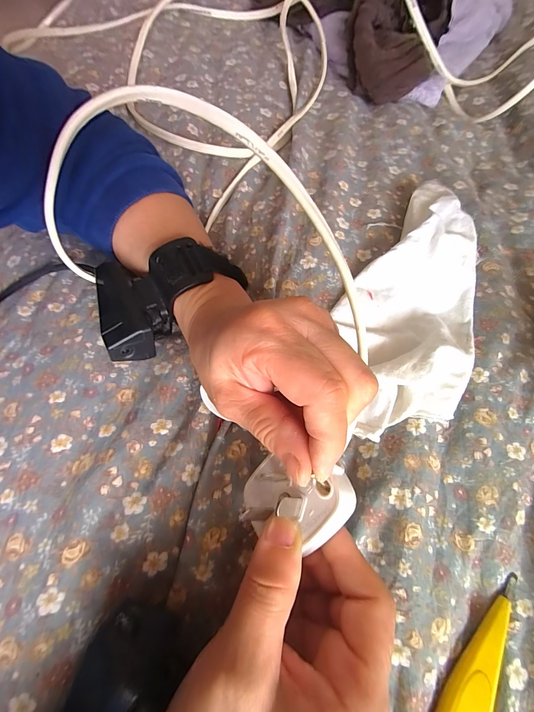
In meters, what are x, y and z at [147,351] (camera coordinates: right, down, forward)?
(-0.085, -0.003, 0.220)

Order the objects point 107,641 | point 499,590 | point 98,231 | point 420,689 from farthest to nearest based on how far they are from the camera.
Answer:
point 98,231 → point 499,590 → point 420,689 → point 107,641

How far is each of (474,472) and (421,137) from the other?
34.2 cm

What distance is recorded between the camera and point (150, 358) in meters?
0.23

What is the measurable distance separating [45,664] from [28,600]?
0.03 metres

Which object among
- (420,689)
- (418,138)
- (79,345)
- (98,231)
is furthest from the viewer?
(418,138)

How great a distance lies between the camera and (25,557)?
16.5cm

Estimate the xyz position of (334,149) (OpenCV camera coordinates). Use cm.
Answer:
(6.8, -20.5, 30.9)

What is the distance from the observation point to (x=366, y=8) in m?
0.34

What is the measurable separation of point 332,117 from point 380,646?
0.44 metres

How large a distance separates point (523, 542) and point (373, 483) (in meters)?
0.10

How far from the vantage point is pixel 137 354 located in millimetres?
217

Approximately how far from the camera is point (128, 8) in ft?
1.40

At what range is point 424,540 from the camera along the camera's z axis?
17.1cm

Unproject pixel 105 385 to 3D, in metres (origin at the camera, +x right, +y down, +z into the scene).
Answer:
(-0.110, 0.021, 0.211)

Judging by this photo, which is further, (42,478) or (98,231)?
(98,231)

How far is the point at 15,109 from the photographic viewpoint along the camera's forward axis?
19.2 cm

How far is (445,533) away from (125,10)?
2.249 ft

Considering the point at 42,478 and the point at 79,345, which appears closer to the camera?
the point at 42,478

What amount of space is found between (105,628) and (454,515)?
192mm

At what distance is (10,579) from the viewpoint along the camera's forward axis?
6.38 inches

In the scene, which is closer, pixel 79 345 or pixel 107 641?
pixel 107 641

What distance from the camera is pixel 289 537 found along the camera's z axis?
0.442 ft
